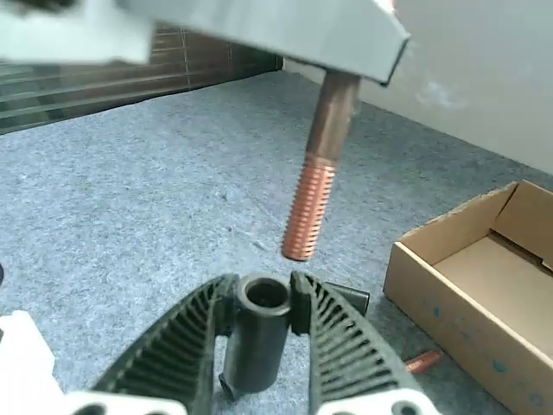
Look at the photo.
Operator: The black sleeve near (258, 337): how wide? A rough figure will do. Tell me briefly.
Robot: Roughly 17 millimetres.
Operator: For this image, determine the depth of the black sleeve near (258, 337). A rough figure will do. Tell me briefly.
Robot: Close to 114 millimetres.
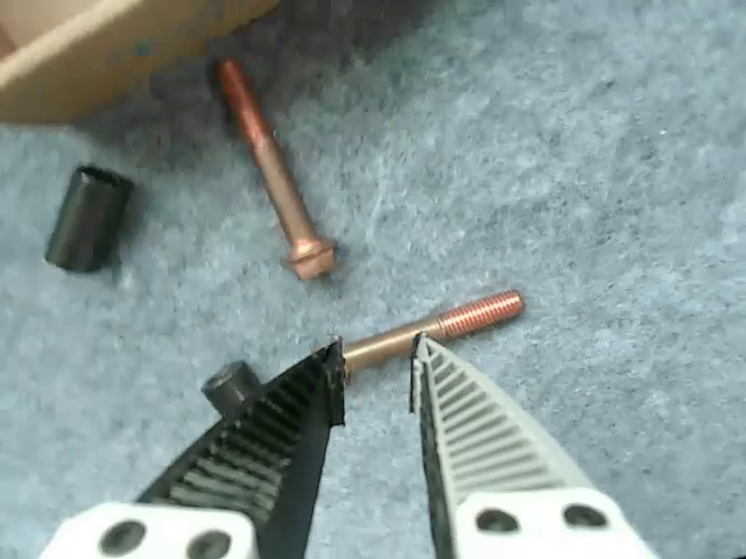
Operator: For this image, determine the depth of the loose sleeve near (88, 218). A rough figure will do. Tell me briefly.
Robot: Close to 169 millimetres.
